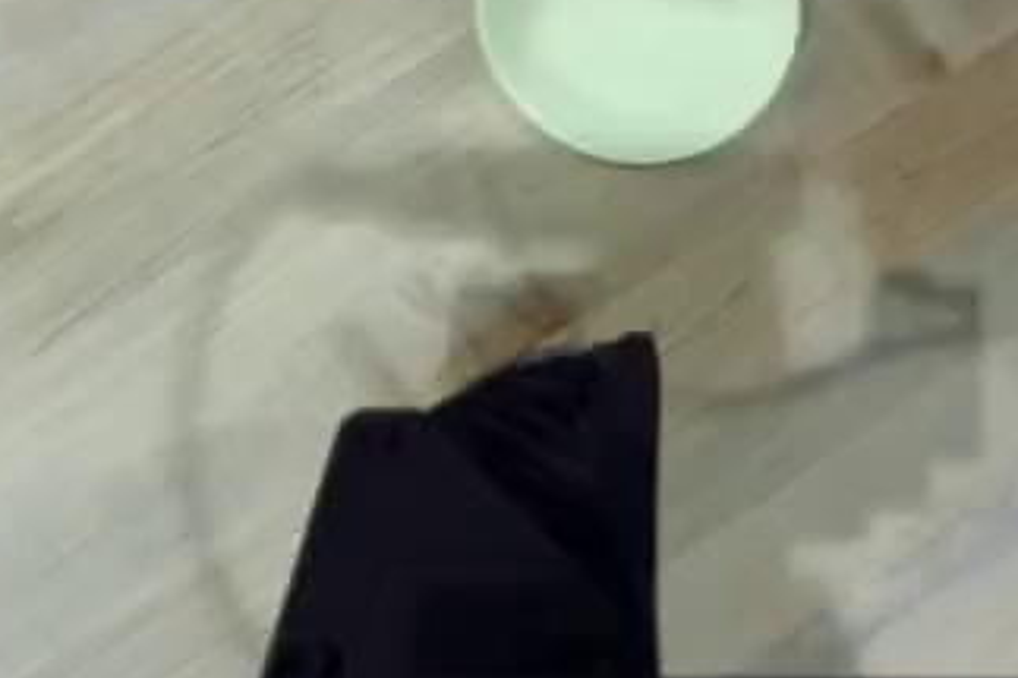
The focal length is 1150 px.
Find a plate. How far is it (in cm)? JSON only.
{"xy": [638, 1], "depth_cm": 41.0}
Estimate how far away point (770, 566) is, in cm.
41.6
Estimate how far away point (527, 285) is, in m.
0.408
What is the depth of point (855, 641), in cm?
42.0
